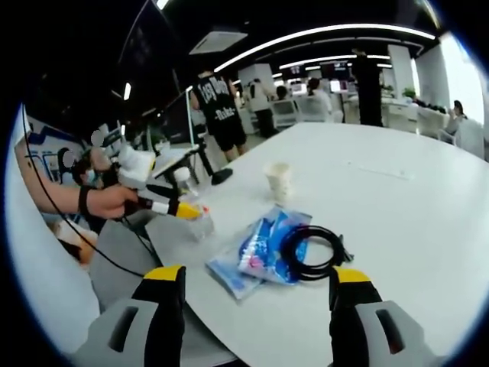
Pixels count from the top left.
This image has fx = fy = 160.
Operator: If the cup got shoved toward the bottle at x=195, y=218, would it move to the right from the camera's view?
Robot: no
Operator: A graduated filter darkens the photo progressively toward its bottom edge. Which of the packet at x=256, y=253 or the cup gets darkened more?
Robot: the packet
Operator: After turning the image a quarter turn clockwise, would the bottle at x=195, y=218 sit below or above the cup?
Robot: above
